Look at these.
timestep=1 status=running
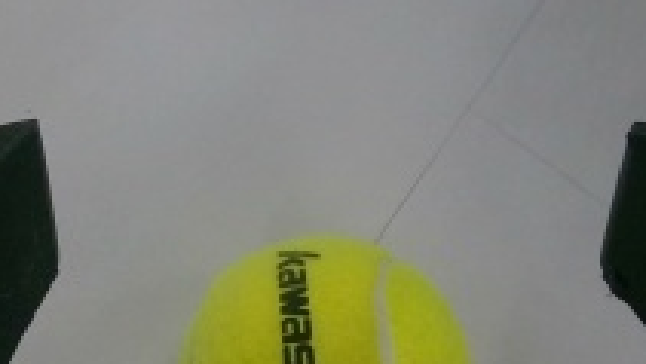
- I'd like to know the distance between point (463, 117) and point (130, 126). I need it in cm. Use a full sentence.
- The segment joining point (463, 117) and point (130, 126) has a length of 11.2 centimeters.
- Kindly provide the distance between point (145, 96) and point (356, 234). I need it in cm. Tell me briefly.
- Straight-line distance, point (145, 96) to point (356, 234): 7.9 centimeters.
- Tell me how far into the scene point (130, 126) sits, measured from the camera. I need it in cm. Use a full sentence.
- As far as I can tell, point (130, 126) is 20.3 centimeters from the camera.
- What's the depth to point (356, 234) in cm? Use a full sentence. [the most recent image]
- The range from the camera to point (356, 234) is 20.5 centimeters.
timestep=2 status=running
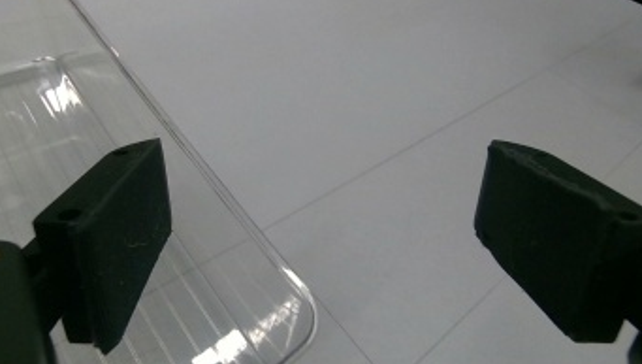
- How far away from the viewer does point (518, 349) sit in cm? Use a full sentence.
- Point (518, 349) appears at a camera distance of 18.7 centimeters.
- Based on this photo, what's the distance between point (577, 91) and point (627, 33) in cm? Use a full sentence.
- A string stretched from point (577, 91) to point (627, 33) would measure 16.9 centimeters.
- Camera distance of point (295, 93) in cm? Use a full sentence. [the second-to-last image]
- The camera is separated from point (295, 93) by 22.2 centimeters.
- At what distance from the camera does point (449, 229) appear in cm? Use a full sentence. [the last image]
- Point (449, 229) is at a depth of 22.6 centimeters.
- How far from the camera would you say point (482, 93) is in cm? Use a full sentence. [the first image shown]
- Point (482, 93) has a depth from the camera of 24.0 centimeters.
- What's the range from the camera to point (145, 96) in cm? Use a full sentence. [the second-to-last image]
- As far as I can tell, point (145, 96) is 20.8 centimeters from the camera.
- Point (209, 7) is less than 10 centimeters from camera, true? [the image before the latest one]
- no
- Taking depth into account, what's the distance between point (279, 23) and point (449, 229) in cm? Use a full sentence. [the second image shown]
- From point (279, 23) to point (449, 229) it is 21.7 centimeters.
